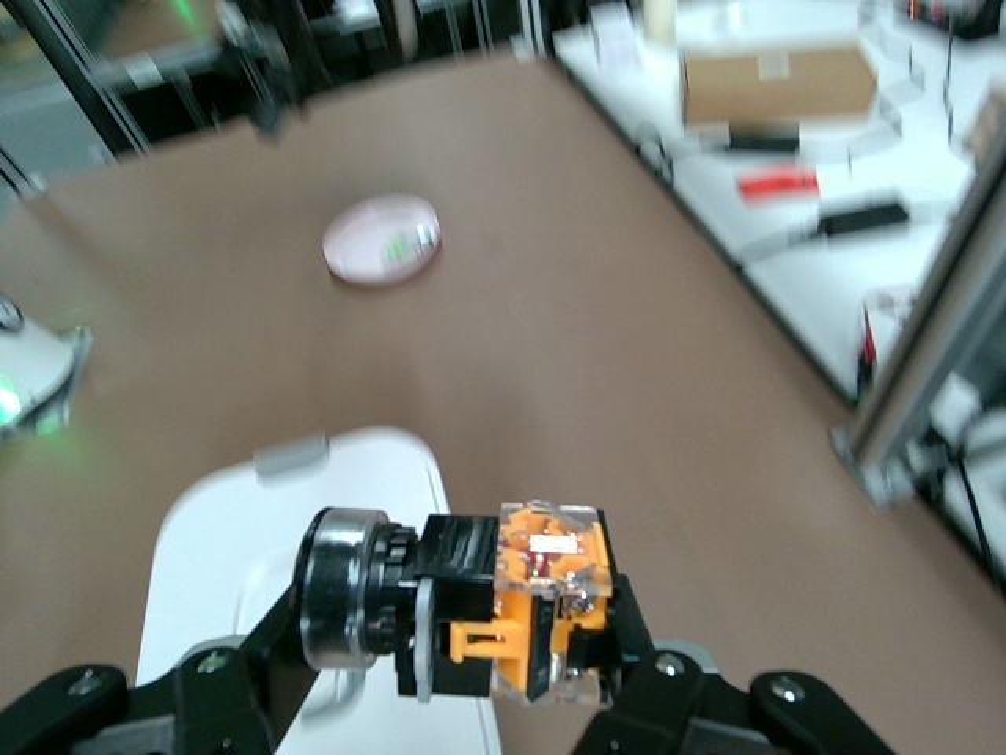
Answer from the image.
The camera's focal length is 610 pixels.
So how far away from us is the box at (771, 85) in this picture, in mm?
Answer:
990 mm
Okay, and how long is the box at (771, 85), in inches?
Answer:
11.7 in
